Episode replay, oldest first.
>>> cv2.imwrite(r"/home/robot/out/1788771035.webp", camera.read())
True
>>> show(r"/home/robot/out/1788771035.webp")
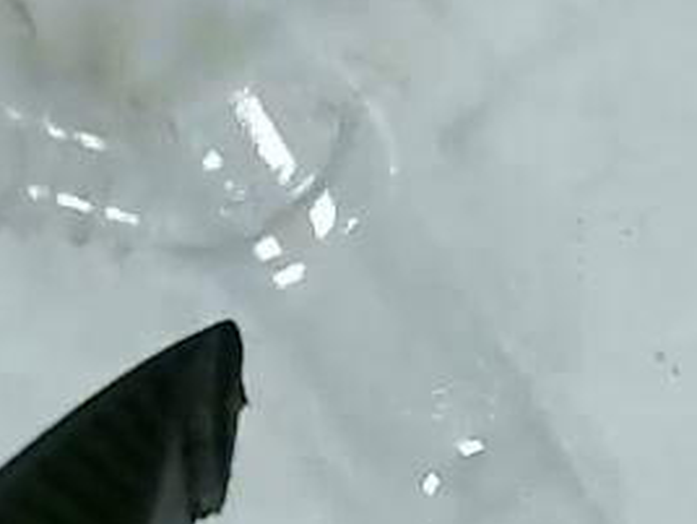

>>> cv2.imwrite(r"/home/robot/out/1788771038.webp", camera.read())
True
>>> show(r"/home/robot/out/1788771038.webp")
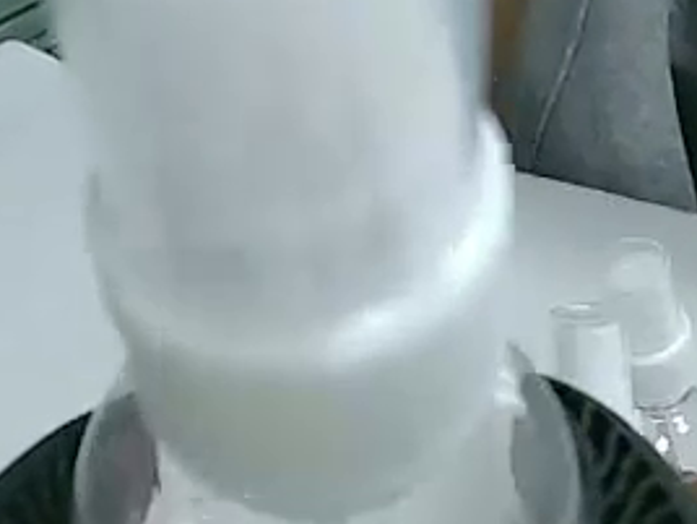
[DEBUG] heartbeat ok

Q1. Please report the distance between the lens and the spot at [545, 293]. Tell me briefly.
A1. 49.0 centimeters from the camera.

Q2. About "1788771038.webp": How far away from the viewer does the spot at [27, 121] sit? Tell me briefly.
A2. About 63.6 centimeters from the camera.

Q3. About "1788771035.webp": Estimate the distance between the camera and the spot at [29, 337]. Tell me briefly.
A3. About 17.9 centimeters from the camera.

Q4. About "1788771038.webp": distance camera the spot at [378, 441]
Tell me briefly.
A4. Close to 9.2 centimeters.

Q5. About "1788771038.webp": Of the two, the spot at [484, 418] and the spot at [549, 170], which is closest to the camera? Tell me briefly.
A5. Going with the spot at [484, 418].

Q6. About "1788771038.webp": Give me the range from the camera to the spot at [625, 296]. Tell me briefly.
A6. 25.8 centimeters or so.

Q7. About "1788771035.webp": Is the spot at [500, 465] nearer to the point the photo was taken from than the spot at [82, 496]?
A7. No

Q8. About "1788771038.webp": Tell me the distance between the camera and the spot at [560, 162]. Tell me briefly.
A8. Maybe 57.5 centimeters.

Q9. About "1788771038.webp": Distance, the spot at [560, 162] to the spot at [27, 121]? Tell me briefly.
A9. I get 28.6 centimeters.

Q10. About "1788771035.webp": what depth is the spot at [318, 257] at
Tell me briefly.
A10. About 18.0 centimeters from the camera.

